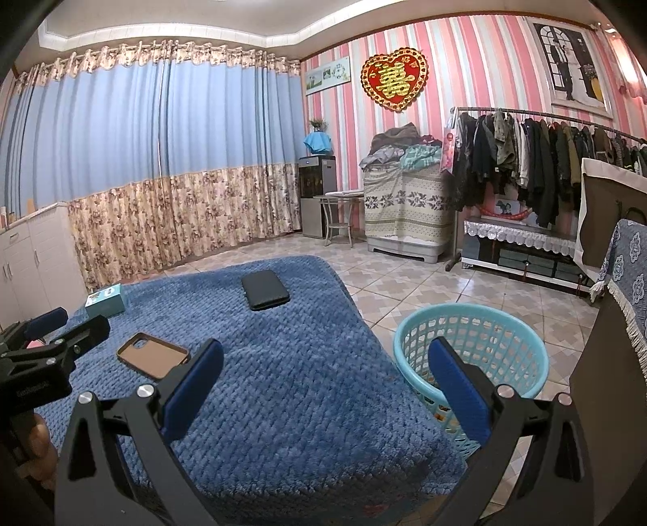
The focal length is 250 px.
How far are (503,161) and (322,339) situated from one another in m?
1.83

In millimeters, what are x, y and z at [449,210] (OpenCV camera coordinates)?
(1072, -477, 1922)

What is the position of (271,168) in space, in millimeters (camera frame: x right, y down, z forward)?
(-659, -1200, 2872)

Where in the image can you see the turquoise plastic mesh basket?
(505, 323)

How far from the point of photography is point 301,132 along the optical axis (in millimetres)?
3044

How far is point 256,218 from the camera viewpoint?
293.1cm

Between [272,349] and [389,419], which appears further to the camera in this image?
[272,349]

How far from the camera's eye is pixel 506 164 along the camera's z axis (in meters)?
1.34

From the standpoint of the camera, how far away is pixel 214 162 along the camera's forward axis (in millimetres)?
2377

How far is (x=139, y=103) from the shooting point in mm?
1561

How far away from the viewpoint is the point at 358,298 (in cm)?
152.9

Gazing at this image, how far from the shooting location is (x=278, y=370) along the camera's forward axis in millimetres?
302

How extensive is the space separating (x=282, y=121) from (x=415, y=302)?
274.0 cm

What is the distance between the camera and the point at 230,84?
219.7 cm

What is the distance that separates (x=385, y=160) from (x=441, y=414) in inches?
82.86

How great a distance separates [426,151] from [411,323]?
1.91 m

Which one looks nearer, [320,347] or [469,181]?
[320,347]
